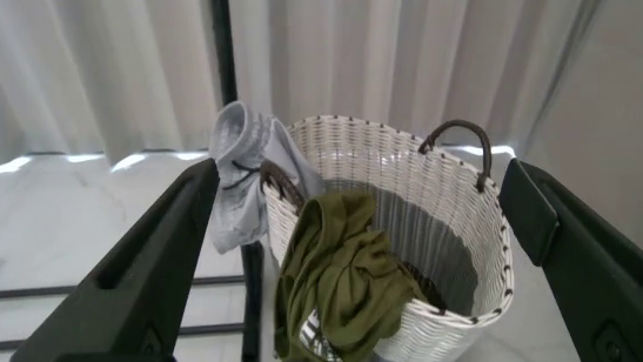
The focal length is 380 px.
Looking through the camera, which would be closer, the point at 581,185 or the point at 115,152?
the point at 581,185

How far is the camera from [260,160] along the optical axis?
535 millimetres

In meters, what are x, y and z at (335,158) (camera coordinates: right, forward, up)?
(0.031, 0.842, 0.051)

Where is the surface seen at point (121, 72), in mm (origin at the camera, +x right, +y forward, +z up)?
(-681, 1303, 371)

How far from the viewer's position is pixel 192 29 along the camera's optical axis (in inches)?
48.37

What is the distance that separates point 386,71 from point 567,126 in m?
0.59

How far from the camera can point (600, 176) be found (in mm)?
988

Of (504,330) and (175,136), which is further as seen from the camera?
(175,136)

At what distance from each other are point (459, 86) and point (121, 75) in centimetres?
117.7

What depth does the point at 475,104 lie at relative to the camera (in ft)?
4.56

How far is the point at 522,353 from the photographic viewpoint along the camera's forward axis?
0.83m

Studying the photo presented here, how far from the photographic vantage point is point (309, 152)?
80.4cm

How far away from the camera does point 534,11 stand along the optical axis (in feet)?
3.95

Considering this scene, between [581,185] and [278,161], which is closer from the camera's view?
[278,161]

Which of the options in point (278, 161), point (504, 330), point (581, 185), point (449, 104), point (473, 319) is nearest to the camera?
point (473, 319)

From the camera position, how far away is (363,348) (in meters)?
0.42

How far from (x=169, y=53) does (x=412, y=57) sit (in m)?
0.81

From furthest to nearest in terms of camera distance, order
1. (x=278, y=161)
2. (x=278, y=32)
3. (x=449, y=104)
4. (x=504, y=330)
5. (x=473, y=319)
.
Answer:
(x=449, y=104), (x=278, y=32), (x=504, y=330), (x=278, y=161), (x=473, y=319)

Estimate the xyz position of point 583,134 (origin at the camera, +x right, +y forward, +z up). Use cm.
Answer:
(74.4, 104.8, 13.2)

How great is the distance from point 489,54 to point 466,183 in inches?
33.30

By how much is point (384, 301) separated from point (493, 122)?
1.25m

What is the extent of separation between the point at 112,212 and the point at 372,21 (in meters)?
1.02

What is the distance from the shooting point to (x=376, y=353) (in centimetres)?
49.5
